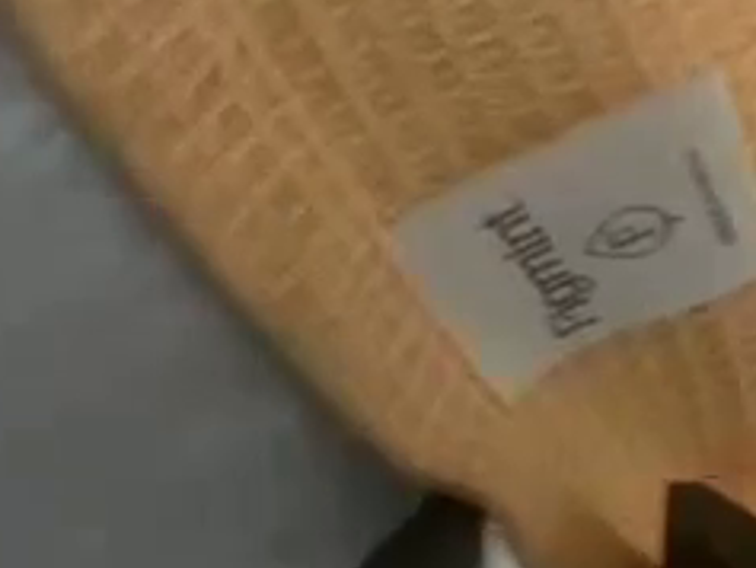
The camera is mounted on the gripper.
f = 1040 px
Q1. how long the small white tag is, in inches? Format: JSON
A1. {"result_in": 1.4}

